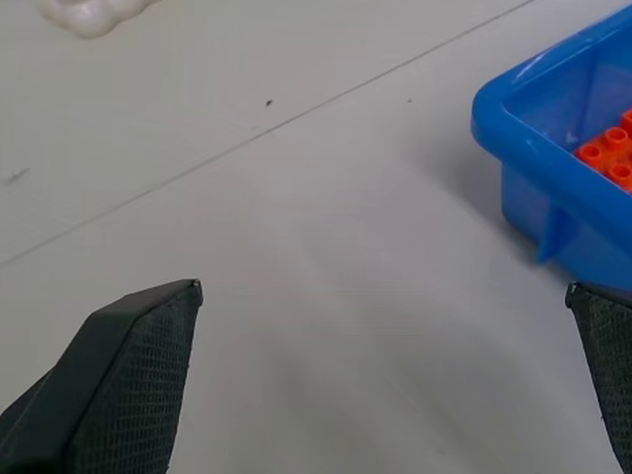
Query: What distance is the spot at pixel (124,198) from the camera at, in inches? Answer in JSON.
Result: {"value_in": 10.9}
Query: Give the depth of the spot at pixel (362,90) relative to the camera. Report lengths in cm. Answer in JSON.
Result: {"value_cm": 29.2}
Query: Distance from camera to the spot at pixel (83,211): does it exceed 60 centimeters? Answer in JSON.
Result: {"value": false}
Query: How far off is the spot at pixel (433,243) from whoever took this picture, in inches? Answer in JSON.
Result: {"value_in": 8.6}
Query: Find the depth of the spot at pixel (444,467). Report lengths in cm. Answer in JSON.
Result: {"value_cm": 16.1}
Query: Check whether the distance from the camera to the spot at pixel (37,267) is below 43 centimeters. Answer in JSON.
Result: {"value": true}
